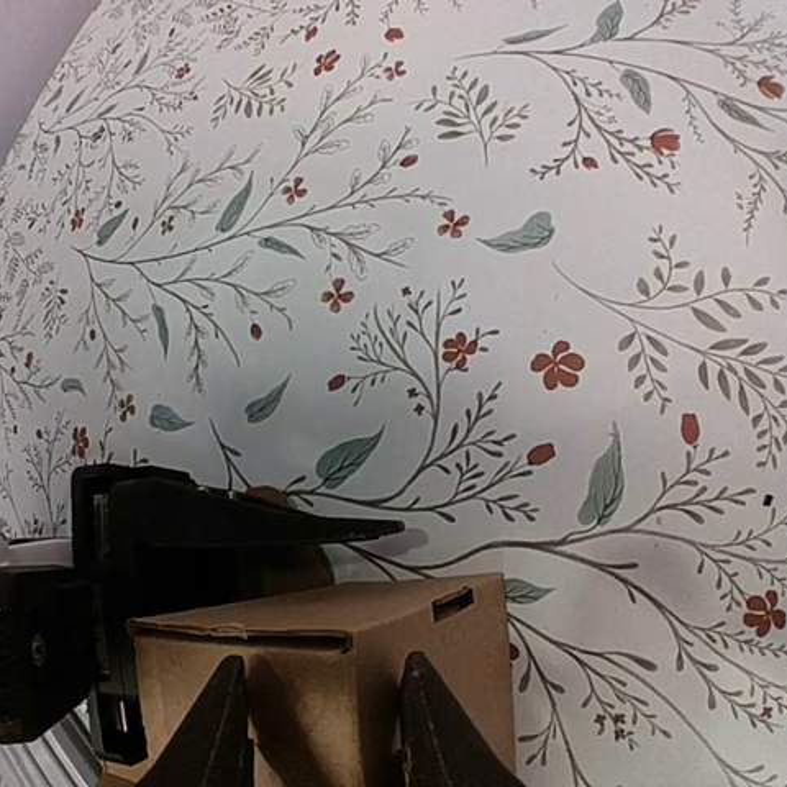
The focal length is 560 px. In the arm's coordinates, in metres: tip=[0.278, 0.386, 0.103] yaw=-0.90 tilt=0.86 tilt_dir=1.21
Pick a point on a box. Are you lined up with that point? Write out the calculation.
Box: at (325, 651)
Going straight down, the gripper lands at: (322, 678)
Error right in the picture ≈ 0.006 m
Error up in the picture ≈ 0.007 m
Picture right, in the arm's axes = (cos(yaw), sin(yaw)) = (cos(-0.90), sin(-0.90)) = (0.622, -0.783)
Picture up, in the arm's axes = (-sin(yaw), cos(yaw)) = (0.783, 0.622)
Move = error right × picture right + error up × picture up = 0.006 × (0.622, -0.783) + 0.007 × (0.783, 0.622) = (0.009, 0.000) m
Target = tip + move = (0.278, 0.386) + (0.009, 0.000) = (0.287, 0.386) m
Length of the move = √(0.009² + 0.000²) = 0.009 m
Lined up (within 0.02 m)? 0.009 < 0.02, so yes
